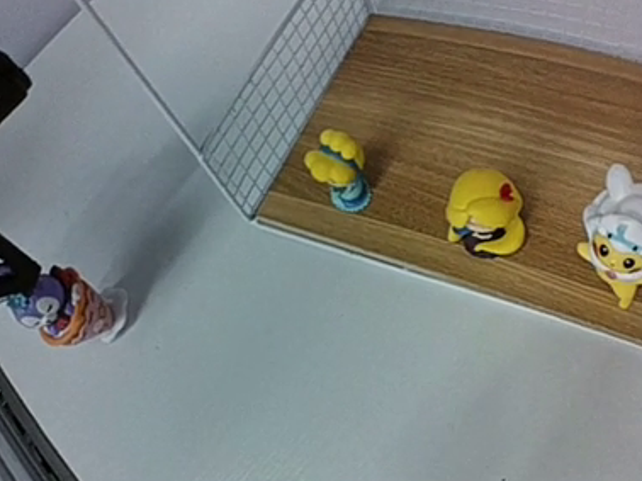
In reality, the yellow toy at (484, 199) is 0.04 meters wide.
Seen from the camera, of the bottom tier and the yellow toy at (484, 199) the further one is the bottom tier.
